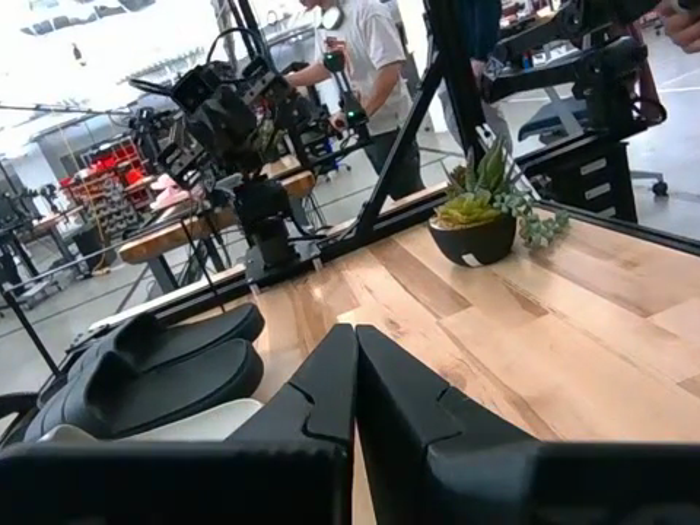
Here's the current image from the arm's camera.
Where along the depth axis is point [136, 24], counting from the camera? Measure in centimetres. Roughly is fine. Roughly 454 cm.
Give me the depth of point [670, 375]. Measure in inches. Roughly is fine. Maybe 13 in.
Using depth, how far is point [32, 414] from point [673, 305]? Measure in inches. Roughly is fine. About 29 in, straight-line.
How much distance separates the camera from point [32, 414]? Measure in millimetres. Maybe 592 mm.
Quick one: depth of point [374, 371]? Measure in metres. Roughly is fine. 0.08 m.
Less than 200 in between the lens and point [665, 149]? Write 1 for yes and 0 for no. 1
